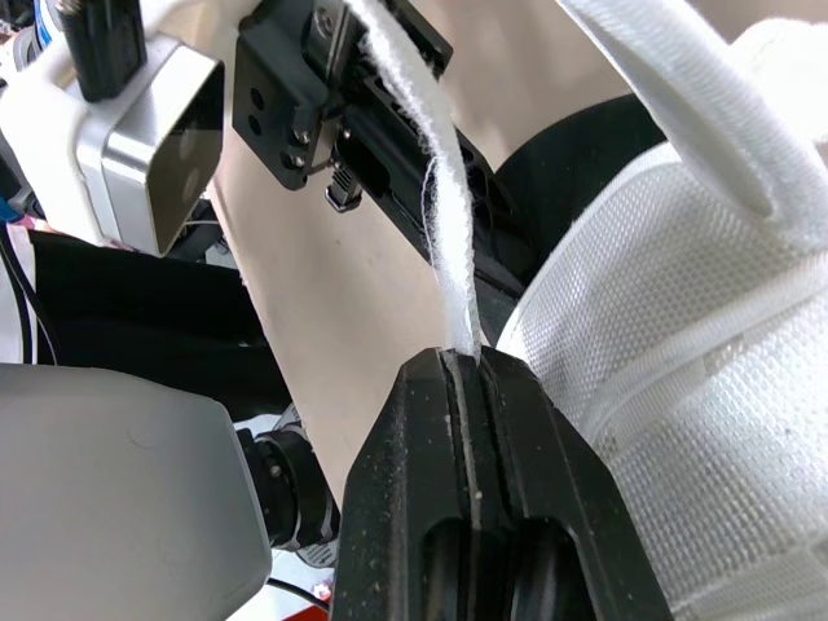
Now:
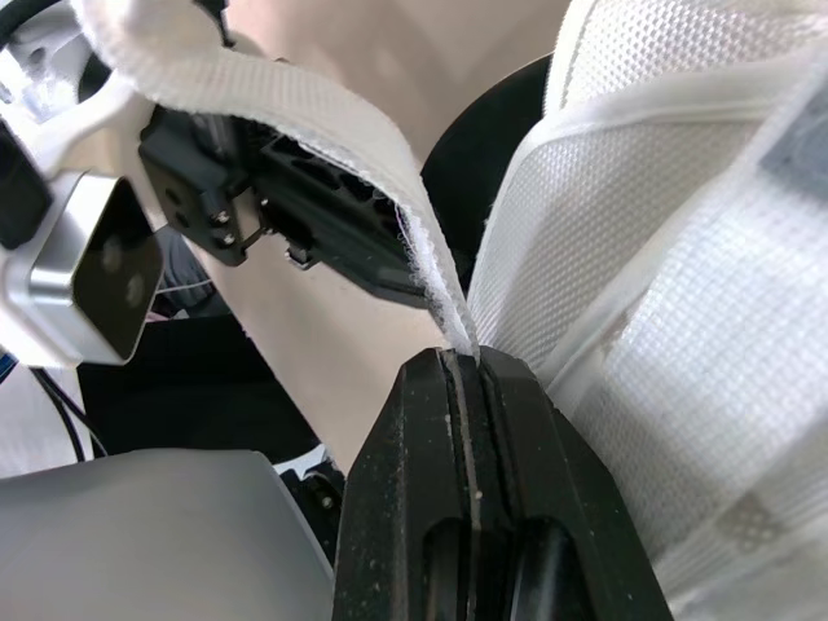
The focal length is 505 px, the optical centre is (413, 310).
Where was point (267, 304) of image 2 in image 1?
[276, 255]
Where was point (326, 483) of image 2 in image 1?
[278, 451]
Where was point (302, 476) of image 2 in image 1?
[254, 438]
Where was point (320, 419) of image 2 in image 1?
[301, 384]
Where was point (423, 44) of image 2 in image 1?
[540, 39]
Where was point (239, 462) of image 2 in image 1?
[201, 407]
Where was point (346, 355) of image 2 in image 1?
[353, 325]
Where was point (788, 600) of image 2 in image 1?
out of view
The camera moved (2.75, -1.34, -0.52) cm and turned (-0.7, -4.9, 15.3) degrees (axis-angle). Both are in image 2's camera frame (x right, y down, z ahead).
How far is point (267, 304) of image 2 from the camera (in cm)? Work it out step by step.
Match in image 1: (276, 255)
Lens distortion: small
Corrected for the turn = (276, 255) rotated by (0.7, 4.9, -15.3) degrees = (311, 282)
Parallax in x = 311 − 267 = 44 px
Pixels from centre = 311 − 413 = -102 px
Depth = (focal length × move right − pixels from centre × move ahead) ÷ parallax = (505 × 2.75 − (-102) × (-0.52)) ÷ 44 = (1388.75 − 53.04) ÷ 44 = 1335.71 ÷ 44 = 30.4 cm
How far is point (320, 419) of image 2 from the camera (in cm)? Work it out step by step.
Match in image 1: (301, 384)
Lens distortion: small
Corrected for the turn = (301, 384) rotated by (0.7, 4.9, -15.3) degrees = (367, 398)
Parallax in x = 367 − 320 = 47 px
Pixels from centre = 367 − 413 = -46 px
Depth = (focal length × move right − pixels from centre × move ahead) ÷ parallax = (505 × 2.75 − (-46) × (-0.52)) ÷ 47 = (1388.75 − 23.92) ÷ 47 = 1364.83 ÷ 47 = 29.0 cm
